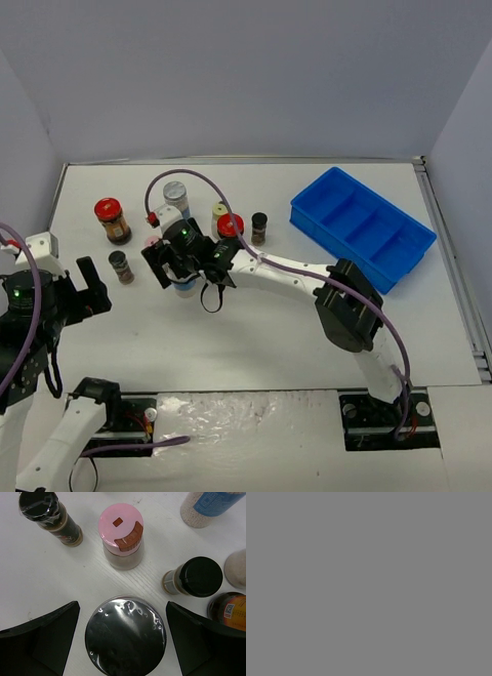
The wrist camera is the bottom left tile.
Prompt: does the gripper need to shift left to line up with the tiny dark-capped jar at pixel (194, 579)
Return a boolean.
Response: False

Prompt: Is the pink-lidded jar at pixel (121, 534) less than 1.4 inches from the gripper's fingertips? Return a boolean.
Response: False

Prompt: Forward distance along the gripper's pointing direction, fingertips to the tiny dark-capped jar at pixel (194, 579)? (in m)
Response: Approximately 0.016 metres.

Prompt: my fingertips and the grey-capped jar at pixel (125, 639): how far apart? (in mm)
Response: Approximately 52 millimetres.

